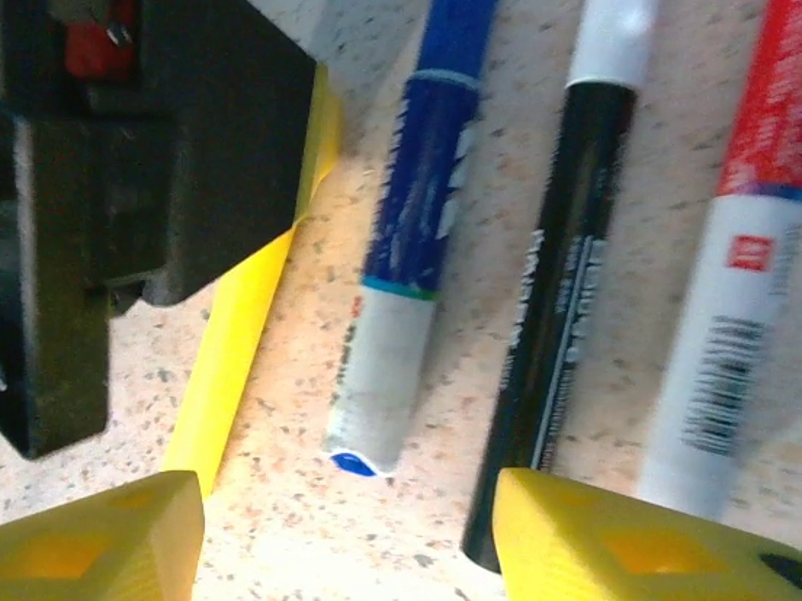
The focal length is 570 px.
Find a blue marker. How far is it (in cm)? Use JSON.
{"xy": [413, 238], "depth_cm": 13.0}
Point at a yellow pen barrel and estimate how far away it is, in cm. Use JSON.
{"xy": [224, 360], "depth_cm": 16.0}
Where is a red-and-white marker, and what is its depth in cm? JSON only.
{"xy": [730, 283], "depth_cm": 10.5}
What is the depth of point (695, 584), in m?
0.06
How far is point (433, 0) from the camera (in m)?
0.13
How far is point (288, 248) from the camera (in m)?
0.16
